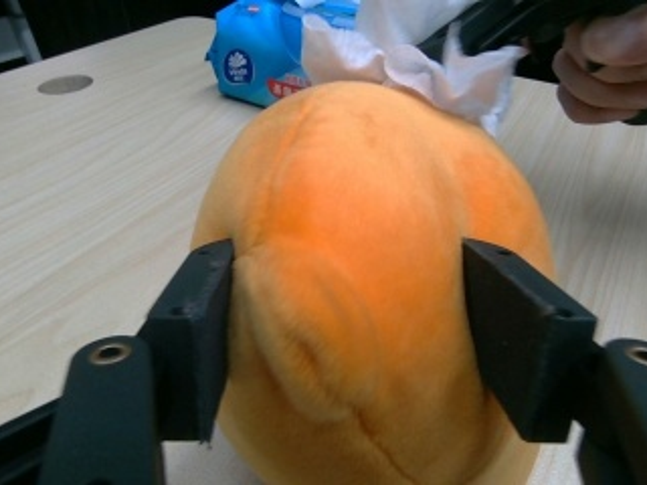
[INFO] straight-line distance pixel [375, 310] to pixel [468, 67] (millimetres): 94
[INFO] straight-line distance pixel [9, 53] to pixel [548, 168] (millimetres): 2055
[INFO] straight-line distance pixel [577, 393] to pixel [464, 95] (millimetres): 82
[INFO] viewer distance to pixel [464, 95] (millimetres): 123
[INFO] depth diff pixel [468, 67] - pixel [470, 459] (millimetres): 50
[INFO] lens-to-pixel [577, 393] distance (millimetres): 74
